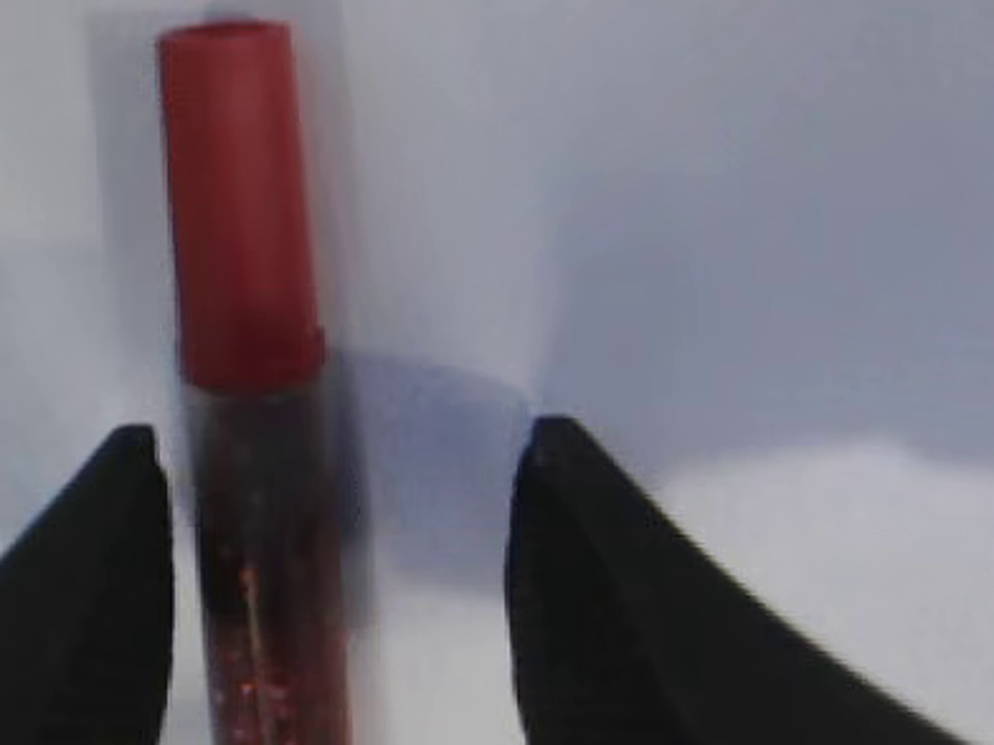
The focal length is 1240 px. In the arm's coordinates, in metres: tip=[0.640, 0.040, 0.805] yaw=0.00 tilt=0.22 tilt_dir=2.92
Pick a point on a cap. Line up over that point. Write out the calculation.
Cap: pixel (242, 231)
Going straight down, the gripper lands at: (333, 457)
Gap right in the picture ≈ -0.007 m
Gap up in the picture ≈ 0.025 m
Picture right, in the arm's axes = (cos(yaw), sin(yaw)) = (cos(0.00), sin(0.00)) = (1.000, 0.000)
Picture up, in the arm's axes = (-sin(yaw), cos(yaw)) = (0.000, 1.000)
Move = gap right · picture right + gap up · picture up = -0.007 · (1.000, 0.000) + 0.025 · (0.000, 1.000) = (-0.007, 0.025) m
New position = tip + move = (0.640, 0.040) + (-0.007, 0.025) = (0.633, 0.065) m
Distance to move = √((-0.007)² + 0.025²) = 0.026 m
Lined up before moving (within 0.02 m)? 0.026 ≥ 0.02, so no
